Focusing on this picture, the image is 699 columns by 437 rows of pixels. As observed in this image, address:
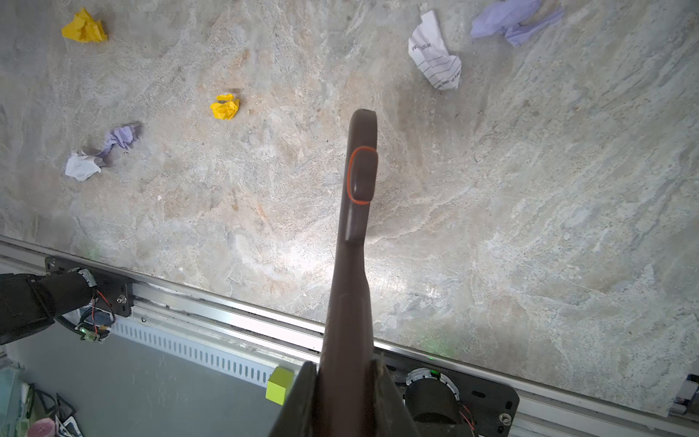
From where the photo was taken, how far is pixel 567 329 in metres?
0.276

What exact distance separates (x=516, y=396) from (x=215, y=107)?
0.486m

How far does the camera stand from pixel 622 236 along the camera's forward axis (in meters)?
0.248

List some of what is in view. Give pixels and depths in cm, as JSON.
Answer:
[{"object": "brown brush", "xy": [354, 265], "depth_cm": 11.8}, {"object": "small crumpled yellow paper scrap", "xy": [225, 107], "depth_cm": 31.0}]

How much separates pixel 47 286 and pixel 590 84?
738 mm

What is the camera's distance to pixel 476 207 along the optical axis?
0.277m

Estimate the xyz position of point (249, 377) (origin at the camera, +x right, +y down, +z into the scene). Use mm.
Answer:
(-144, 217, 404)

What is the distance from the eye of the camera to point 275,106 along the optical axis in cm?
31.2

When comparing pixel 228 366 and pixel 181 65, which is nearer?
pixel 181 65

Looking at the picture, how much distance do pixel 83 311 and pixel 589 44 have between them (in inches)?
32.31

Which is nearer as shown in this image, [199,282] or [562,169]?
[562,169]

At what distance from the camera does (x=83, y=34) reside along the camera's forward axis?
341mm

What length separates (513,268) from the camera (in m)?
0.279

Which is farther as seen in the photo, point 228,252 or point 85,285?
point 85,285

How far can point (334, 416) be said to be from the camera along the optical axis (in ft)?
0.229

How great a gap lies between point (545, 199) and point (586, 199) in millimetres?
36

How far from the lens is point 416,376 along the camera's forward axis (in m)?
0.334

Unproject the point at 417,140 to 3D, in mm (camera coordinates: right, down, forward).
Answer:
(92, -102, 279)
